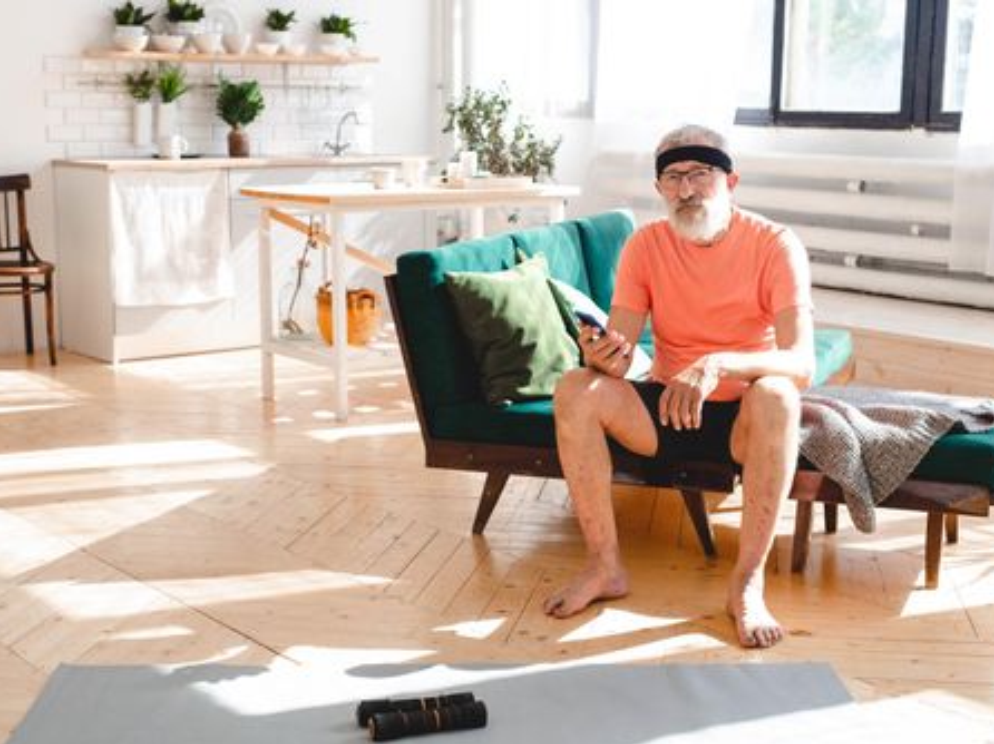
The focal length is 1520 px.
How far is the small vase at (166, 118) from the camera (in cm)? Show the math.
Edge pixels: (161, 102), (159, 139)
Actual span ~ 17.8 cm
Apparent span = sqrt((161 - 159)**2 + (139 - 102)**2) = 37 px
Distance = focal length * actual span / apparent span = 1520 * 17.8 / 37 = 731.2 cm
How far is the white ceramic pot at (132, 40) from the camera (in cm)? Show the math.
Edge pixels: (112, 38), (149, 38)
Actual span ~ 17.2 cm
Apparent span = 149 - 112 = 37 px
Distance = focal length * actual span / apparent span = 1520 * 17.2 / 37 = 706.6 cm
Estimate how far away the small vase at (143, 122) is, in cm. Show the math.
Edge pixels: (142, 102), (142, 148)
Actual span ~ 22.0 cm
Apparent span = 148 - 102 = 46 px
Distance = focal length * actual span / apparent span = 1520 * 22.0 / 46 = 727.0 cm
